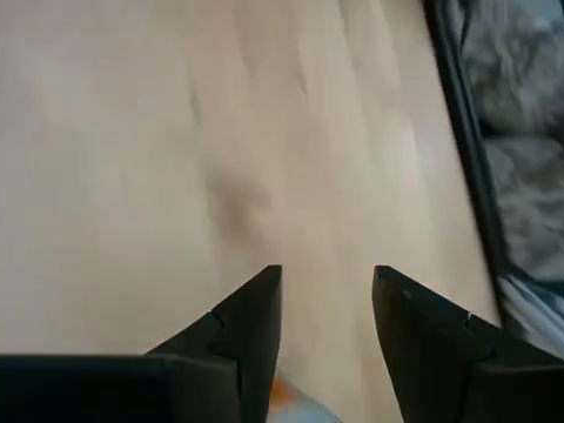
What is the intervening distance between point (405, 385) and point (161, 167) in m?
0.228

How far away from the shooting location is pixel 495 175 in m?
0.370

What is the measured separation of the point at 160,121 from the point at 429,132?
0.239 meters

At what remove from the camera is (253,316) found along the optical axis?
7.2cm

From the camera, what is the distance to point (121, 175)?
259mm

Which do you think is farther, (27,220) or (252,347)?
(27,220)

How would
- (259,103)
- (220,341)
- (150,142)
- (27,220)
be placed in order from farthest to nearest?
(259,103) → (150,142) → (27,220) → (220,341)

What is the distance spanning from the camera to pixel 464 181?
355 millimetres

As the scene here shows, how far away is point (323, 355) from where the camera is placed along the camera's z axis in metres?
0.277

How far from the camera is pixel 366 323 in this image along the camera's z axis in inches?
11.52

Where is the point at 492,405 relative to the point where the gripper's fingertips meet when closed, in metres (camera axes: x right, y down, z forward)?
(0.017, 0.007, -0.057)

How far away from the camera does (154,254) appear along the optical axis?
255 mm

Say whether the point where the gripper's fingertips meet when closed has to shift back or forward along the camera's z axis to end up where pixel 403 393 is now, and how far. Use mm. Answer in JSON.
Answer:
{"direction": "back", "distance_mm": 27}

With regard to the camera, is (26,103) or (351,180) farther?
(351,180)

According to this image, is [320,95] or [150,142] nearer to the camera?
[150,142]

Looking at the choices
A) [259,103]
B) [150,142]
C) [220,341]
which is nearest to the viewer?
[220,341]

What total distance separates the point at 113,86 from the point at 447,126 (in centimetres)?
29.2

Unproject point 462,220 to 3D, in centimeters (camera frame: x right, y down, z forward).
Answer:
(16.6, 0.8, 34.4)

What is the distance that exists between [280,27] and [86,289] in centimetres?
25.2

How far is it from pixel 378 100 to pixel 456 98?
0.087m

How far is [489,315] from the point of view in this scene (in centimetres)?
33.3

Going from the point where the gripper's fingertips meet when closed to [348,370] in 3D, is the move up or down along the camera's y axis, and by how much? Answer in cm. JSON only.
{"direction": "down", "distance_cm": 9.9}

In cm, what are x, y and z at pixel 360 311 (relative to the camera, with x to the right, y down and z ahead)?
(6.1, 7.8, 29.3)

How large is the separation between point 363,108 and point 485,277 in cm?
18.9

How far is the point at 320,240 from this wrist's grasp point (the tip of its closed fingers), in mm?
187

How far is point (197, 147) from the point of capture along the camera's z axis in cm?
27.9

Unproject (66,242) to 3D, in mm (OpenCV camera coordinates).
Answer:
(-135, 20, 241)
